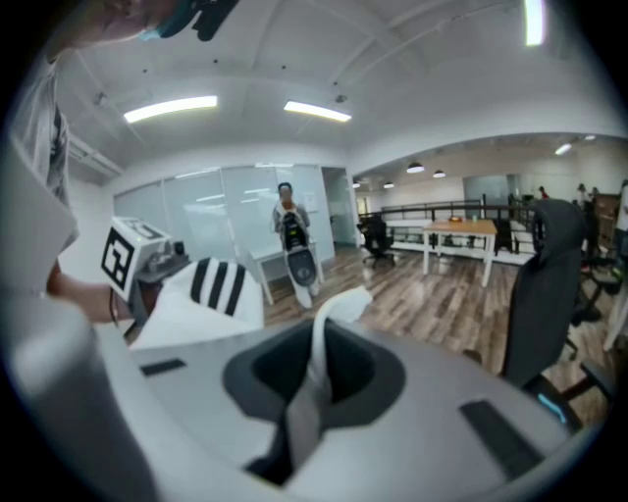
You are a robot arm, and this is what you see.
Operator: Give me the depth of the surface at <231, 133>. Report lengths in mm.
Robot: 2325
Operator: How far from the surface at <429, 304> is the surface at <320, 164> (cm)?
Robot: 363.7
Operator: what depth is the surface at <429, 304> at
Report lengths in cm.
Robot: 142.2
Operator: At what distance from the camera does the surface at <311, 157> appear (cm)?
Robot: 331.6
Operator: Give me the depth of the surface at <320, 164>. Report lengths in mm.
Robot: 3446
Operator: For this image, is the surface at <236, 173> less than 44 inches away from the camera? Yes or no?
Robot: No.
